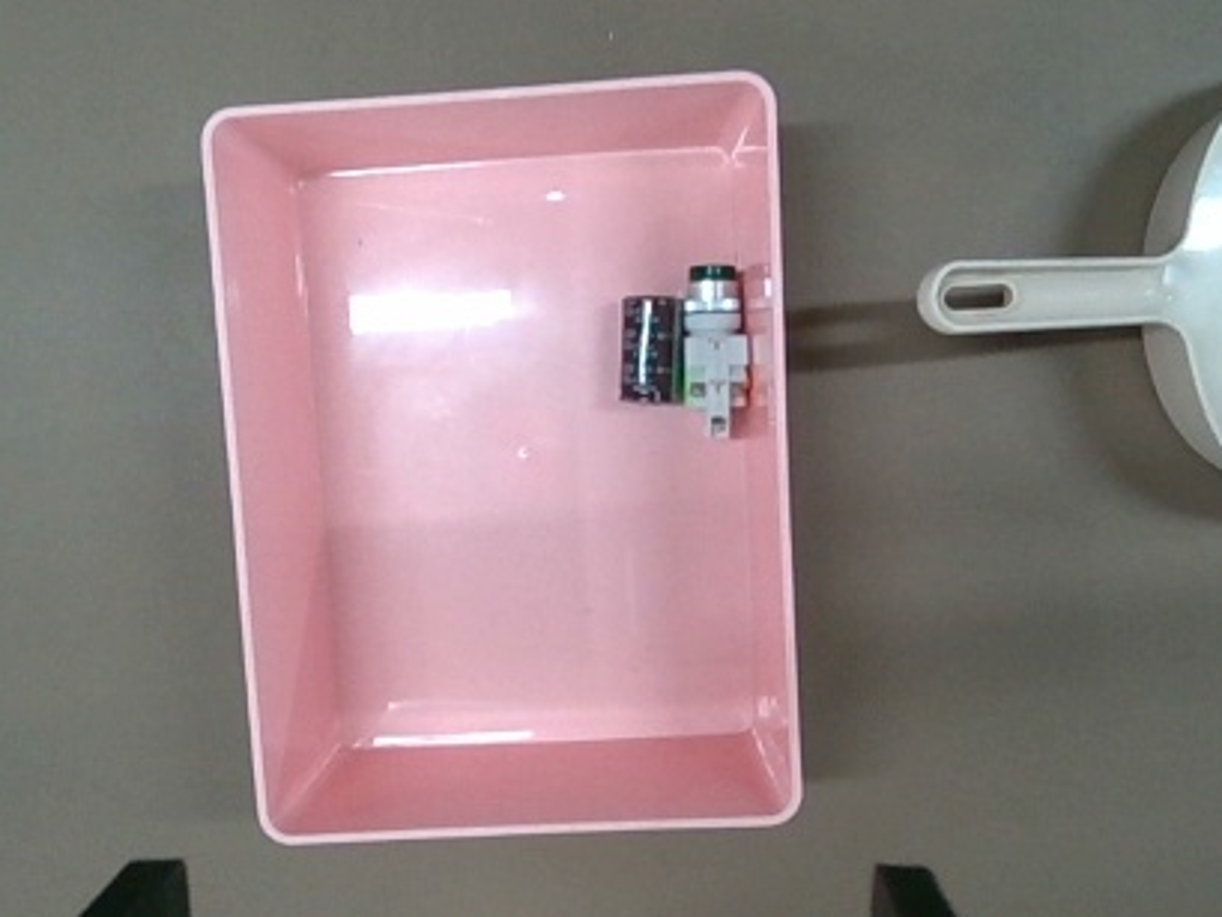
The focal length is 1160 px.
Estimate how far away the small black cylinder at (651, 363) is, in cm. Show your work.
Actual size ~ 5.2 cm
Endpoints: (651, 297), (651, 404)
Size in the image = 404 - 297 = 107 px
Depth = focal length * actual size / size in the image = 1160 * 5.2 / 107 = 56.4 cm
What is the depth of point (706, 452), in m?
0.592
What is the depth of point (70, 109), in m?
0.583
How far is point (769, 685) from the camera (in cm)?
55.8
